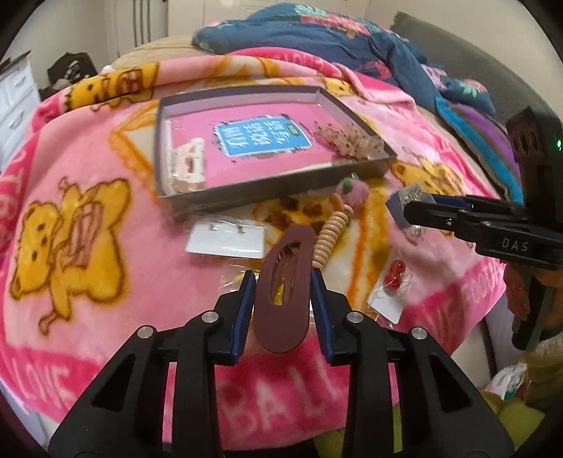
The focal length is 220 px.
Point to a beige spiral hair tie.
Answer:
(330, 236)

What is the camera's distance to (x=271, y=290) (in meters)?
0.122

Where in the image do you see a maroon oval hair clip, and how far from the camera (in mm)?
(281, 334), 103 mm

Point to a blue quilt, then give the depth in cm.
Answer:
(352, 53), 48.9 cm

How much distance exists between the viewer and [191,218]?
19.1cm

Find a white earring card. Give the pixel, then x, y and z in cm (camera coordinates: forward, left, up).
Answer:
(225, 237), at (18.0, 4.7, -1.1)

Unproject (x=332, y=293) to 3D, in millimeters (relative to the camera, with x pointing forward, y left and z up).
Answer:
(97, -24, -33)

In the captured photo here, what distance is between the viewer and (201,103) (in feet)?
1.001

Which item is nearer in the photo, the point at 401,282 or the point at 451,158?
the point at 401,282

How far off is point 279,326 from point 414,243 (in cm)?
20.5

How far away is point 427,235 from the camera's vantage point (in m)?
0.239

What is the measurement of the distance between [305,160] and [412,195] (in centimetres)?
15.2

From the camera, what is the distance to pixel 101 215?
0.177 m

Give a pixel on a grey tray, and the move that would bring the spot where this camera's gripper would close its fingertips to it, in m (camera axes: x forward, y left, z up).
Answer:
[281, 186], offset (0.086, -0.001, 0.073)

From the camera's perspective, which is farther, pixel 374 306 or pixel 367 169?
pixel 367 169

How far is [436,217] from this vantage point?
12.9 cm

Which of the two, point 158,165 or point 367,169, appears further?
point 367,169

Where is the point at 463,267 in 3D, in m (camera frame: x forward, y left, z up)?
(0.220, -0.256, -0.060)

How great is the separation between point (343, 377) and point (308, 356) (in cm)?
3.8

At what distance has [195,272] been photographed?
6.71 inches

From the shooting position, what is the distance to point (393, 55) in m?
0.485

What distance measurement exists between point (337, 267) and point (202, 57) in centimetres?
46.4
